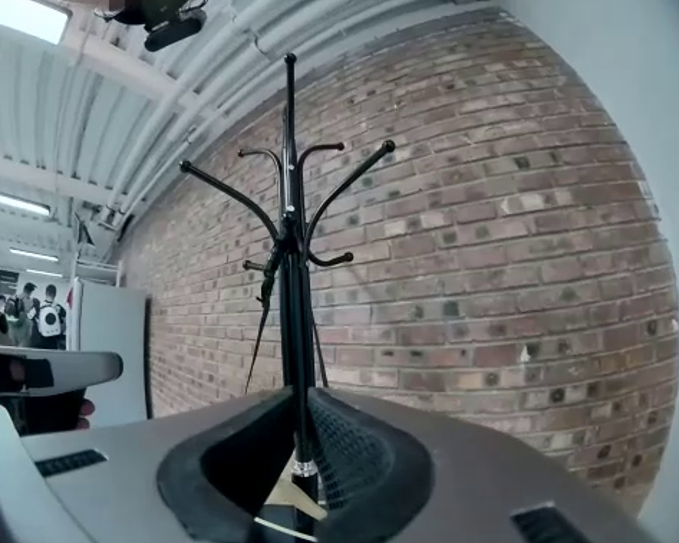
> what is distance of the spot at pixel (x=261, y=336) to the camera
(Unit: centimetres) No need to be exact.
approximately 75 cm
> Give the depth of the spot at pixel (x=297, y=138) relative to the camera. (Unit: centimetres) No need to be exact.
approximately 86 cm
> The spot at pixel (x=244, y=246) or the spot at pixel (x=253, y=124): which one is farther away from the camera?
the spot at pixel (x=253, y=124)
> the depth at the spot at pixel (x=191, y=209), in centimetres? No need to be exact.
approximately 121 cm
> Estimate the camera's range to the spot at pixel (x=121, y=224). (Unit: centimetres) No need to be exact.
approximately 192 cm
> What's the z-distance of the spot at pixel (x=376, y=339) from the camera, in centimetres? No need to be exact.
approximately 58 cm
